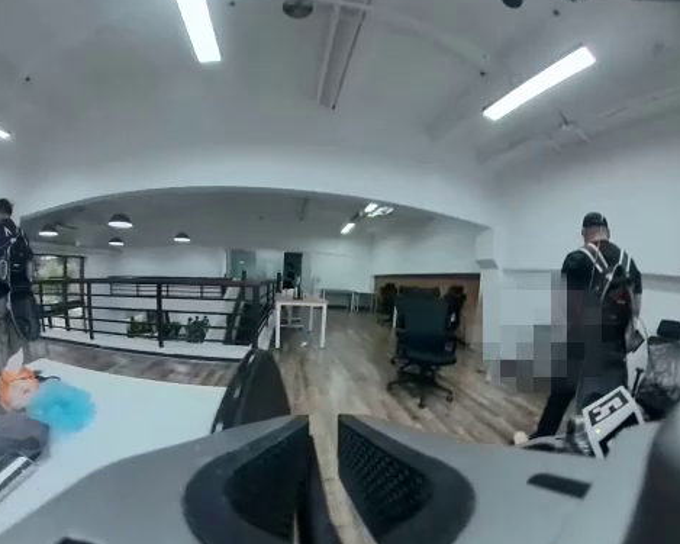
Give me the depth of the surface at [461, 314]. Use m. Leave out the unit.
4.162
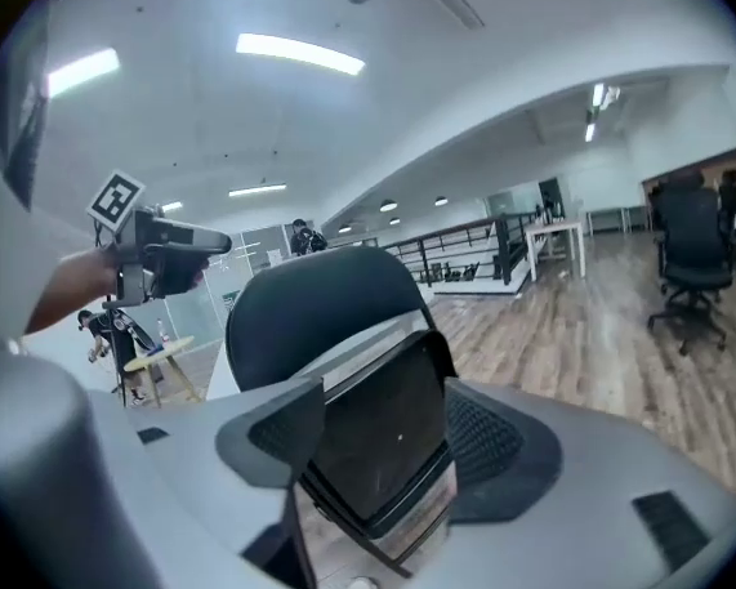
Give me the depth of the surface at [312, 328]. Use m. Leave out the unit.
0.365
